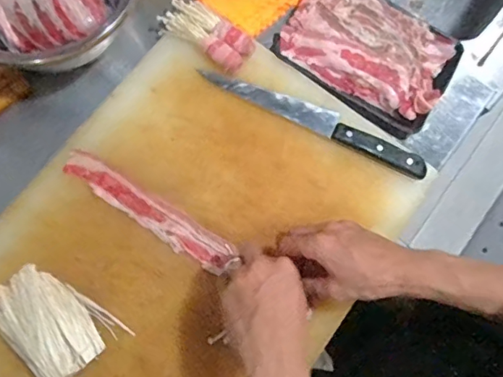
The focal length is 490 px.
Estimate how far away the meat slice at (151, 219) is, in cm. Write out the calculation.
Edge pixels: (67, 161), (235, 268)
True span parallel to the image plane: about 23.9 cm
Apparent span = sqrt((235 - 67)^2 + (268 - 161)^2) = 199 px
Depth = focal length * true span / apparent span = 490 * 23.9 / 199 = 58.8 cm
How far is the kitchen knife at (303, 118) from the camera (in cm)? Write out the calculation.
Edge pixels: (205, 71), (426, 173)
True span parallel to the image plane: about 31.2 cm
Apparent span = sqrt((426 - 205)^2 + (173 - 71)^2) = 243 px
Depth = focal length * true span / apparent span = 490 * 31.2 / 243 = 62.9 cm
